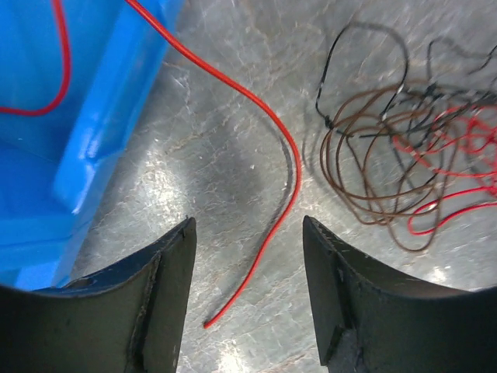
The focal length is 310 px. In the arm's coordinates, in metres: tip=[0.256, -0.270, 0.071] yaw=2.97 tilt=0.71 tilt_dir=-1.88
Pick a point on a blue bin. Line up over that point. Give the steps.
Blue bin: pixel (45, 219)
Spot straight below the gripper: (240, 202)
Offset right in the picture: about -0.088 m
Offset up in the picture: about 0.010 m, ignoring height (the point only appears below the landing spot because of the viewpoint)
Picture right, in the arm's axes = (cos(yaw), sin(yaw)) = (cos(2.97), sin(2.97)) = (-0.985, 0.171)
Picture up, in the arm's axes = (-sin(yaw), cos(yaw)) = (-0.171, -0.985)
Move = offset right * picture right + offset up * picture up = -0.088 * (-0.985, 0.171) + 0.010 * (-0.171, -0.985) = (0.085, -0.025) m
New position = tip + move = (0.256, -0.270) + (0.085, -0.025) = (0.341, -0.295) m
Length of the move = sqrt(0.085^2 + (-0.025)^2) = 0.089 m
Lined up before moving (within 0.02 m)? 0.089 >= 0.02, so no
